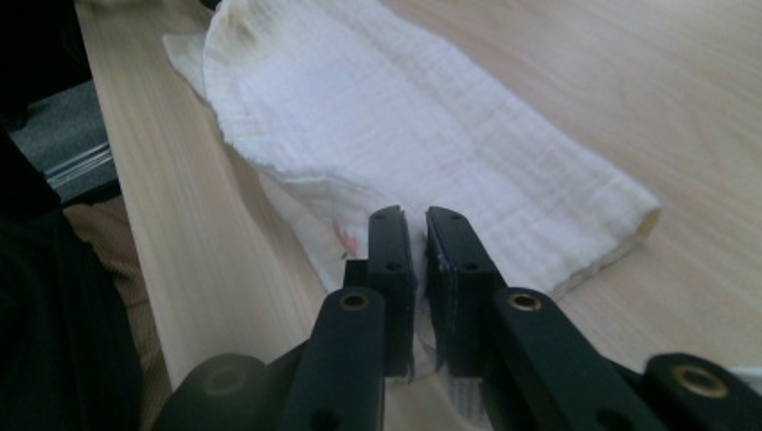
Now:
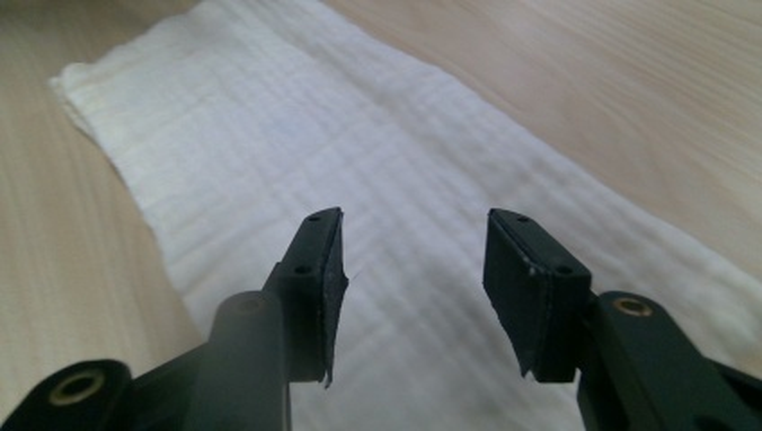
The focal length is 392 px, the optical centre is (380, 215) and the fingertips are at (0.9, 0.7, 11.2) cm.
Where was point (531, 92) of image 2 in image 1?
[583, 73]
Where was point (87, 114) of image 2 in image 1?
[190, 80]
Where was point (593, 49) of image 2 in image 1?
[647, 44]
